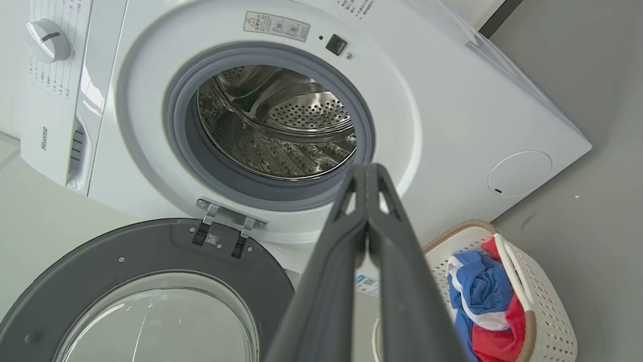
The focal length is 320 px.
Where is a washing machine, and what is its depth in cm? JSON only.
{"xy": [230, 18], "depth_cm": 40.5}
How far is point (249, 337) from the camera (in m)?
0.568
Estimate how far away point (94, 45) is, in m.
0.418
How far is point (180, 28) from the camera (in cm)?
40.9
